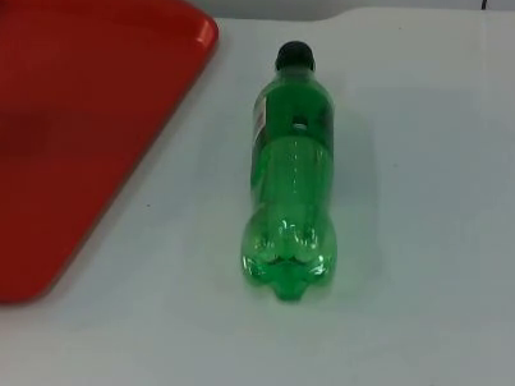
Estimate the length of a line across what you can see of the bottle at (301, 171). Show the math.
Actual size: about 5.4 cm
Edges: (252, 171), (331, 171)
Size in pixels = 331 - 252 = 79 px
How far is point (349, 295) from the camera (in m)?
0.505
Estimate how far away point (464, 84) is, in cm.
64.6
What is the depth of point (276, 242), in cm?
47.6
